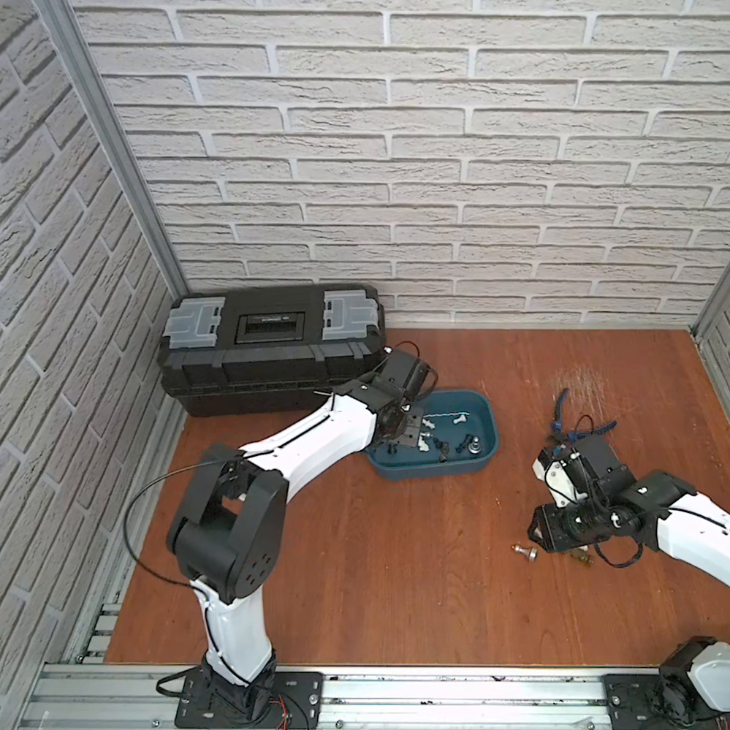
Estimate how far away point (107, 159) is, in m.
0.916
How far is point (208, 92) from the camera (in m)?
0.869
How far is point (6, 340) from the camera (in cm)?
69.2
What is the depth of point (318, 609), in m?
0.840
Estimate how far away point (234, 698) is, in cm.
64.3
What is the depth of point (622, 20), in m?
0.785
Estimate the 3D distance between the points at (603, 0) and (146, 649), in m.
1.176
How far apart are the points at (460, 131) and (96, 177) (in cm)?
62.0
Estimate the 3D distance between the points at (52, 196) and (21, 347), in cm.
23.2
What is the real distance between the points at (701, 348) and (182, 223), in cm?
119.2
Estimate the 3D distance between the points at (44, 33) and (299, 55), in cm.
36.0
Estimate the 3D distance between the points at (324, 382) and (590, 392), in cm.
55.1
